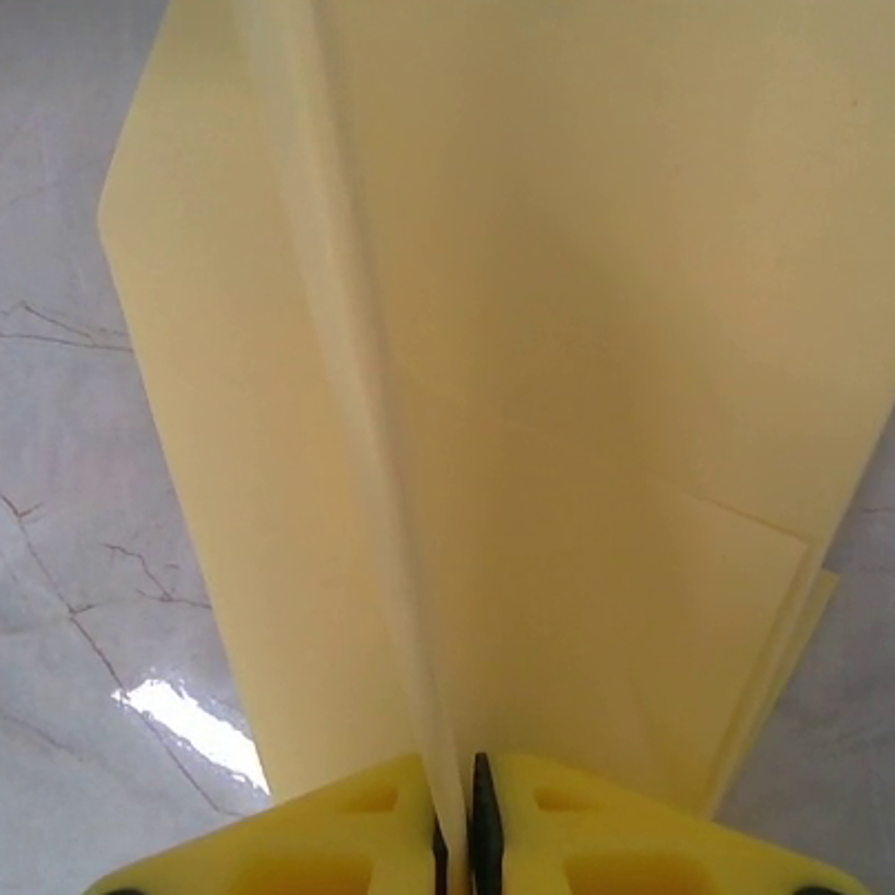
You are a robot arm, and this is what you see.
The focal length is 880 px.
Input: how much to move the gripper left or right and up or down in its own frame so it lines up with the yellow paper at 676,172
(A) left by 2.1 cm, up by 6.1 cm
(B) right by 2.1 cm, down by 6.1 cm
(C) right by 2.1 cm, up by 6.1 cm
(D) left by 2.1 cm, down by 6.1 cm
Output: C
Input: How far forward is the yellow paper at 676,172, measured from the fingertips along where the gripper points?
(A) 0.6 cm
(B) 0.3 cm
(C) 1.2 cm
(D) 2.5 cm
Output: D
